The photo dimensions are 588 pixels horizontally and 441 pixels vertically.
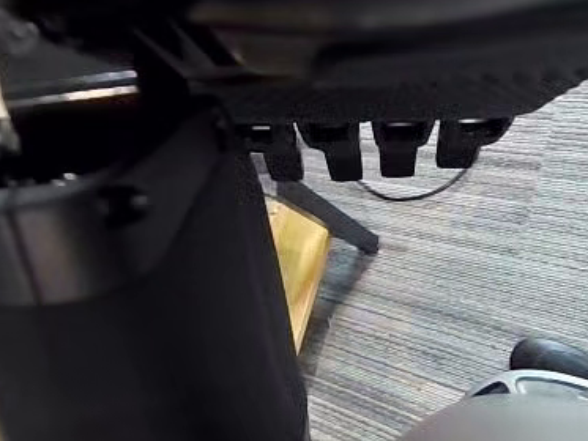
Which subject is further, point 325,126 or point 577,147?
point 577,147

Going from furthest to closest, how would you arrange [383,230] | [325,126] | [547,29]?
[383,230]
[325,126]
[547,29]

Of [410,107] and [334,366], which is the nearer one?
[410,107]

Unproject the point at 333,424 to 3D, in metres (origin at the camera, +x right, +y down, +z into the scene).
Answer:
(0.053, 0.273, 0.621)

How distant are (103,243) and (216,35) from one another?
0.025 meters

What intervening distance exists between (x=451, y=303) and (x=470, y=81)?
0.569 meters

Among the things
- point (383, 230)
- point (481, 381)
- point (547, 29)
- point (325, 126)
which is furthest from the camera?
point (383, 230)

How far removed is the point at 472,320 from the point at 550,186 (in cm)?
19.5

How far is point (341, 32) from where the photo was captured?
52mm

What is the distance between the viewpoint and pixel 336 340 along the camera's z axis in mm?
652

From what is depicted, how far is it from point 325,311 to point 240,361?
2.069ft

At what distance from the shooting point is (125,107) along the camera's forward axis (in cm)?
5.7

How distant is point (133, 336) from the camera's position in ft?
0.160

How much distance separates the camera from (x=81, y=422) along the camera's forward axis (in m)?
0.049

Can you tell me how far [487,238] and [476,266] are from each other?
0.039 meters

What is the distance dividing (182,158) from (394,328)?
598mm

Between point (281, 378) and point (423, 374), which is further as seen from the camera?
point (423, 374)

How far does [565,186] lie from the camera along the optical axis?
55.4 centimetres

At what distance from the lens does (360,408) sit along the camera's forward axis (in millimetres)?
608

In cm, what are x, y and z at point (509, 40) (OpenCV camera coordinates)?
(2.4, -2.0, 5.1)

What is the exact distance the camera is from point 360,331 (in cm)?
63.7

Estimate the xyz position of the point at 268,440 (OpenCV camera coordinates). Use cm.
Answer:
(-0.3, 2.8, 6.0)

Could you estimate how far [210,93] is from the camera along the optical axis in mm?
64
